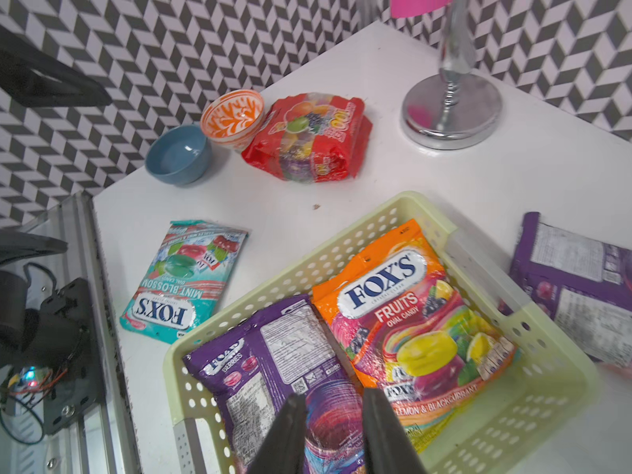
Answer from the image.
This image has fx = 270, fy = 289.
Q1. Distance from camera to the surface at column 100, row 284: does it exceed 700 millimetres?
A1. no

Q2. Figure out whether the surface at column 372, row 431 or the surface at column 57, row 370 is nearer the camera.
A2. the surface at column 372, row 431

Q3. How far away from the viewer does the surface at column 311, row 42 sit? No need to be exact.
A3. 623 millimetres

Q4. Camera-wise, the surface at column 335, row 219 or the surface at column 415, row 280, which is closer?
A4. the surface at column 415, row 280

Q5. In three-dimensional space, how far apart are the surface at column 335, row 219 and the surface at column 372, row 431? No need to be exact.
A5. 334 millimetres

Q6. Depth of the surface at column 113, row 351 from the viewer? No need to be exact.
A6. 349 millimetres

